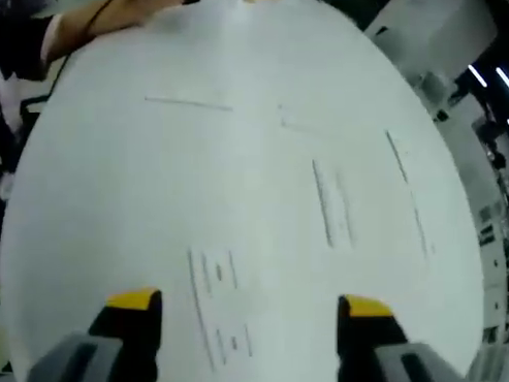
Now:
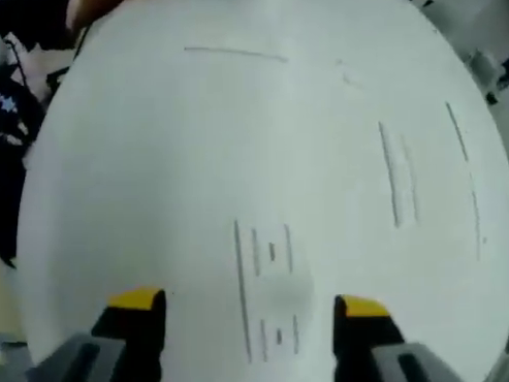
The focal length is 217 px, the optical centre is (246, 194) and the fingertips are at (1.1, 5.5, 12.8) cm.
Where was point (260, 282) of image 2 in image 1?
[212, 297]
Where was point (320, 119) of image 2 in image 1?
[258, 162]
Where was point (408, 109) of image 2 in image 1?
[344, 144]
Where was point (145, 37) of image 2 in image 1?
[111, 82]
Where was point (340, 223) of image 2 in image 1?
[276, 248]
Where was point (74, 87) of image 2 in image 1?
[49, 125]
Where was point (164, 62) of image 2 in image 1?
[127, 110]
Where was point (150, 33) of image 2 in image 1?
[116, 79]
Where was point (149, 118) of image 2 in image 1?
[114, 162]
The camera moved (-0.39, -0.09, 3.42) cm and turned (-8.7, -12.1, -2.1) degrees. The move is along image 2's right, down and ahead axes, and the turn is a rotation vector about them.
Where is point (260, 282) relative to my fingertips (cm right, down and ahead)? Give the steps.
Match in image 1: (212, 297)
Lens distortion: too large to triangulate
Estimated depth ≈ 12.7 cm
Right of the camera ≈ 0.9 cm
Down from the camera ≈ 5.5 cm
Offset = (right, down, depth) − fingertips = (0.9, 5.5, 12.7) − (1.1, 5.5, 12.8) = (-0.2, 0.0, -0.1) cm
Between the fingers? yes
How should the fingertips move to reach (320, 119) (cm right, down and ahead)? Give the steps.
Match in image 1: (258, 162)
Lens distortion: too large to triangulate
Estimated depth ≈ 16.3 cm
Right of the camera ≈ 6.1 cm
Down from the camera ≈ -6.2 cm
Offset = (right, down, depth) − fingertips = (6.1, -6.2, 16.3) − (1.1, 5.5, 12.8) = (5.0, -11.7, 3.5) cm
Between the fingers? no
